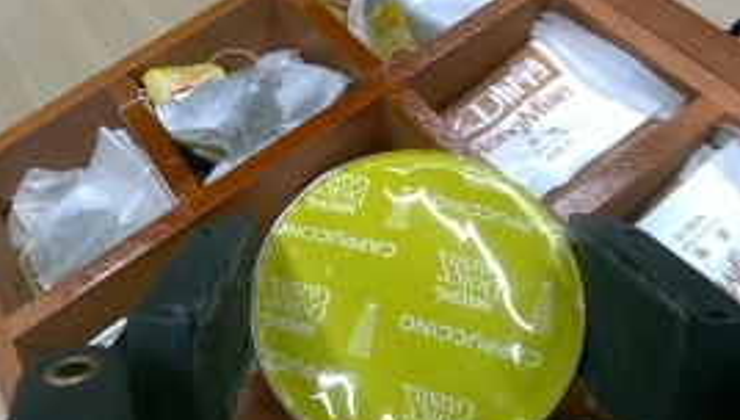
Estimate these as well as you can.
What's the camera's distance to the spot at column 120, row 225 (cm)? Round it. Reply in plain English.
I'd say 18 centimeters.

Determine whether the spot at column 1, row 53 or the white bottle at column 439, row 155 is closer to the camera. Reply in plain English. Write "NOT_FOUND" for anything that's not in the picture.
NOT_FOUND

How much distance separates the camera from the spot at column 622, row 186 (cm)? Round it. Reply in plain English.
It's about 15 centimeters away.

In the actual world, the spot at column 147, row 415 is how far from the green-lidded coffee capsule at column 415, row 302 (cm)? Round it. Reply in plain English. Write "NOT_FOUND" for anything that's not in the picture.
Roughly 3 centimeters in a straight line.

